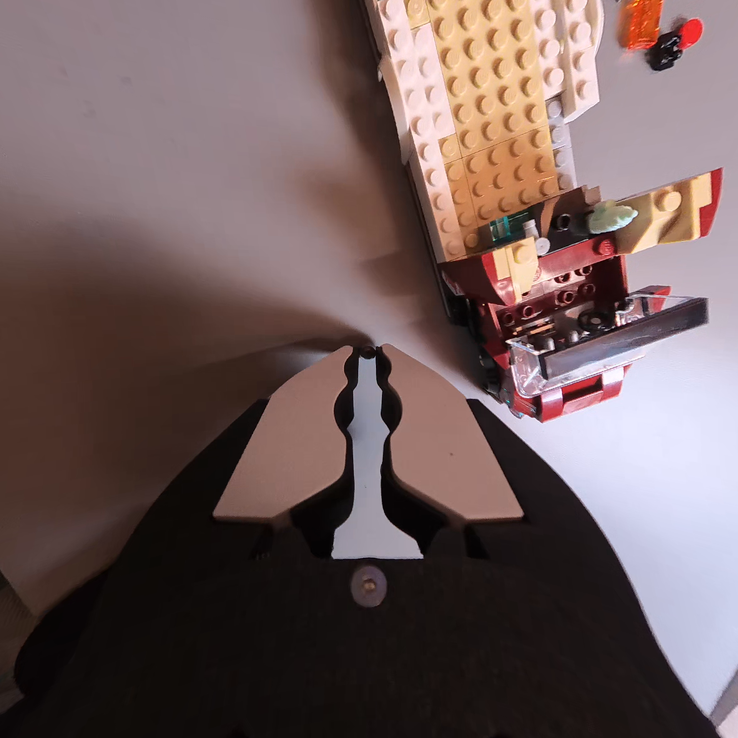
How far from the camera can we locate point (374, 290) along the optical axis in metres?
0.141

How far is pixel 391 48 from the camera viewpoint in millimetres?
98

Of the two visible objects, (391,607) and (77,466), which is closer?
(391,607)

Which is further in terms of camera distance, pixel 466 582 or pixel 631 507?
pixel 631 507

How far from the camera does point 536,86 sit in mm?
105

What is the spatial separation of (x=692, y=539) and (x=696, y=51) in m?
0.253

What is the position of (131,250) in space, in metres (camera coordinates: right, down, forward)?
(-0.101, -0.050, 0.131)

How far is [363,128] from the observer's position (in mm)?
123

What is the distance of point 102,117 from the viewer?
11.8 centimetres

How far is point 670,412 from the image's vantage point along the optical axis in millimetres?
167

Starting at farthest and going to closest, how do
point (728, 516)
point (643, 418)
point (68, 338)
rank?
1. point (728, 516)
2. point (643, 418)
3. point (68, 338)

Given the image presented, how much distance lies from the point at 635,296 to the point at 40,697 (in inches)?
13.83

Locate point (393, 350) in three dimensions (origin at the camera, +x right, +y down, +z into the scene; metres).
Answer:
(0.010, -0.007, 0.120)

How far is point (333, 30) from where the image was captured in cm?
11.4

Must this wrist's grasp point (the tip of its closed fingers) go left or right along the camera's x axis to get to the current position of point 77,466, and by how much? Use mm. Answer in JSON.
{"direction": "left", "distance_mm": 147}

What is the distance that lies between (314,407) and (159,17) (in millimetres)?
150

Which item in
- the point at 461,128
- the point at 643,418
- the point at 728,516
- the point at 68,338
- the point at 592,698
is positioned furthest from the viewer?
the point at 728,516

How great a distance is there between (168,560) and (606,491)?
0.216m

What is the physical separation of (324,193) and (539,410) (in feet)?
0.407

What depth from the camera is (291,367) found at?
0.149m

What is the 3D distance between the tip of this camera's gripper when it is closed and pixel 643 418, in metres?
0.154

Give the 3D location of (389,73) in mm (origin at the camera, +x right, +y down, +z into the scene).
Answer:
(7, -96, 101)

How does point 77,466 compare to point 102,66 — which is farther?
point 77,466

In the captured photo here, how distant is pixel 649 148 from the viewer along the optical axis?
13.1 cm

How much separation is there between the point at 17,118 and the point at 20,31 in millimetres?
28

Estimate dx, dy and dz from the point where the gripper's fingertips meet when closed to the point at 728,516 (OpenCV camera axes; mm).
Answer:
(220, 98, 45)

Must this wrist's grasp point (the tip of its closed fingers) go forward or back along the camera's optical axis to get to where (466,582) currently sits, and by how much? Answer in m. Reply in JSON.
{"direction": "back", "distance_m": 0.094}
